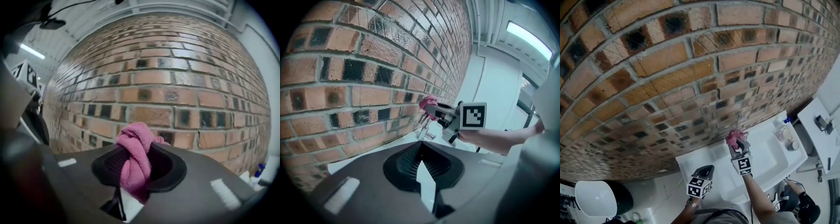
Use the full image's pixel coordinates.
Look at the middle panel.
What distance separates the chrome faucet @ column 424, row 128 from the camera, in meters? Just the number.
0.407
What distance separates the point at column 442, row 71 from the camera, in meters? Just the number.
0.377
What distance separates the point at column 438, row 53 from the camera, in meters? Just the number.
0.268
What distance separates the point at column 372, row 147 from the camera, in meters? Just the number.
0.217
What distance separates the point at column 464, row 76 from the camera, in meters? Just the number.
1.167
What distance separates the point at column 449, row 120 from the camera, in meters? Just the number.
0.178
